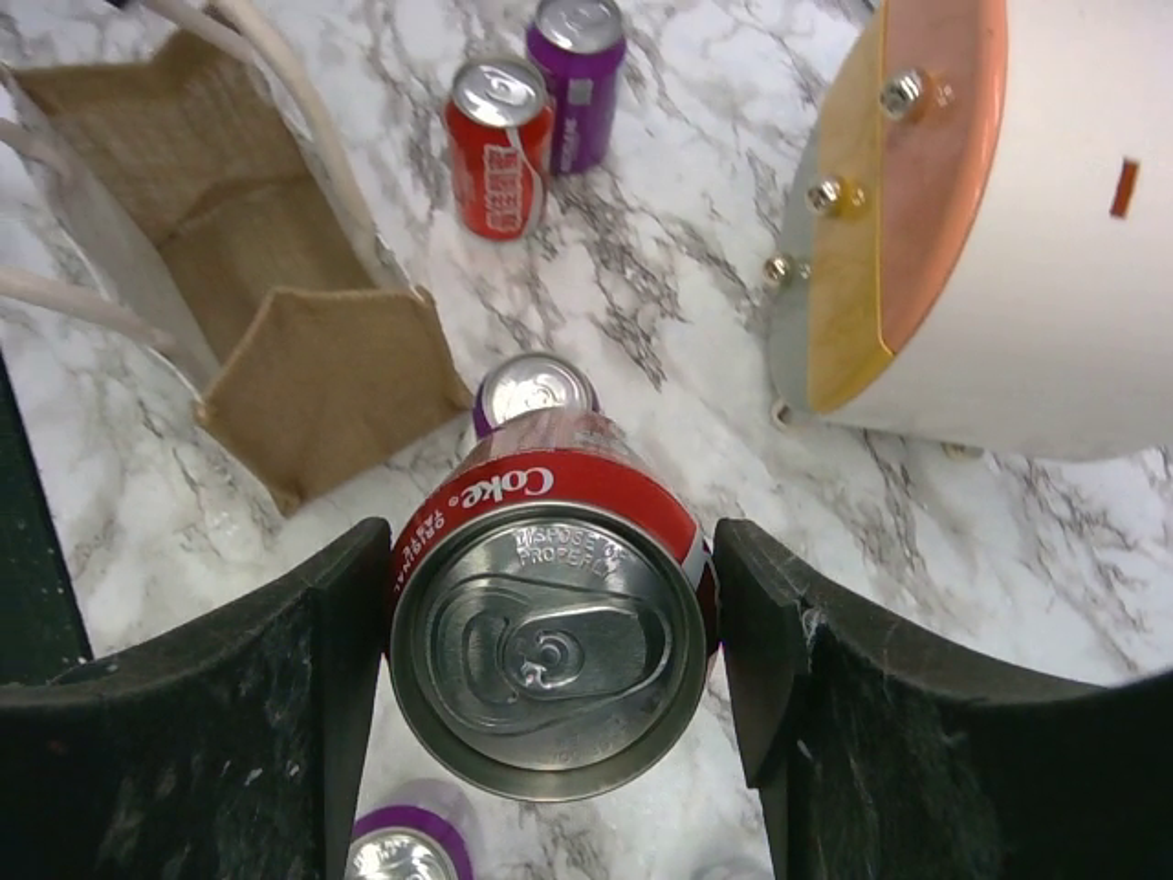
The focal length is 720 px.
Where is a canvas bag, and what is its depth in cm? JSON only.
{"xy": [226, 233], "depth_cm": 48.2}
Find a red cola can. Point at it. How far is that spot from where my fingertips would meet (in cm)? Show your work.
Where the fingertips would meet: pixel (556, 532), depth ~ 14.9 cm
Red cola can: pixel (552, 646), depth ~ 12.0 cm
Forward = object depth - fingertip depth = 12.0 - 14.9 = -2.9 cm
Right of the fingertips ~ 0.1 cm
Down from the fingertips ~ 1.5 cm
Total distance = sqrt(forward**2 + right**2 + down**2) = sqrt((-2.9)**2 + 0.1**2 + 1.5**2) = 3.3 cm
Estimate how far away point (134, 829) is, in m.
0.061
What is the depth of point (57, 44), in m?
0.525
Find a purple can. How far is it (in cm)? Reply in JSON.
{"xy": [576, 44], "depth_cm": 43.1}
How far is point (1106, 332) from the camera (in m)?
0.300
